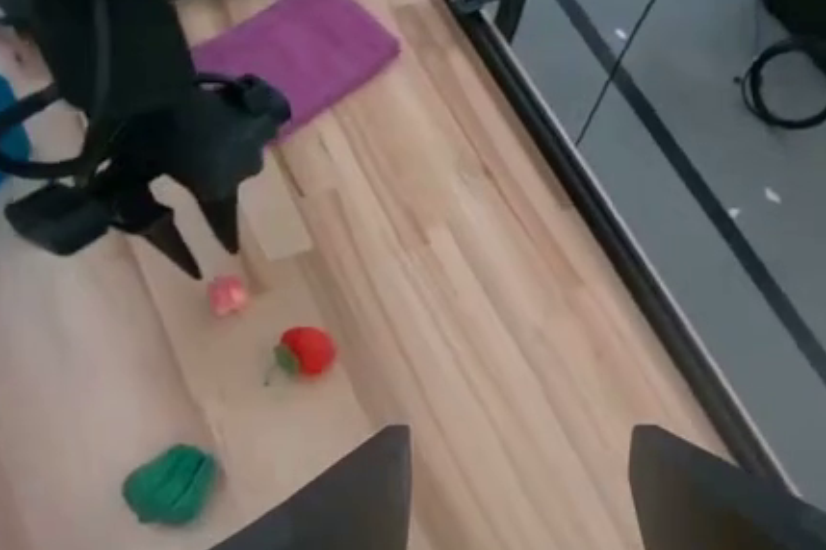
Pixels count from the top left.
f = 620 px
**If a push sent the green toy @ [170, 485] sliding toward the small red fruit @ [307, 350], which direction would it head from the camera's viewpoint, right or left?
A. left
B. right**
B.

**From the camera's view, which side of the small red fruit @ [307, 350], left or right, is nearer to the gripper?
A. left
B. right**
B.

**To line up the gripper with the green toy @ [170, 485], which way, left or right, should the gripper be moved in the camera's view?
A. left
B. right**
A.

